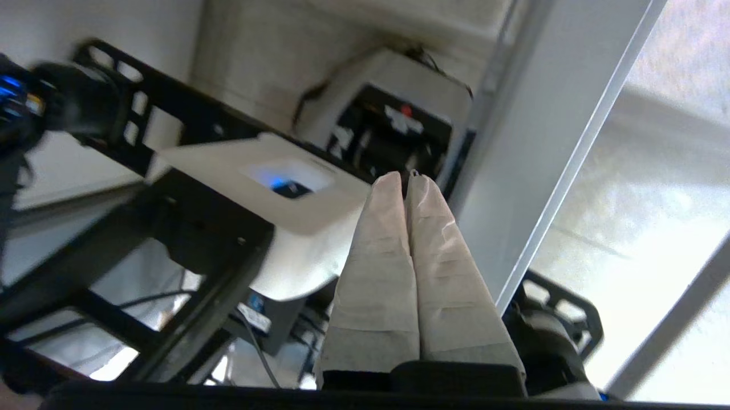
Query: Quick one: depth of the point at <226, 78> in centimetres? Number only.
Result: 116.2
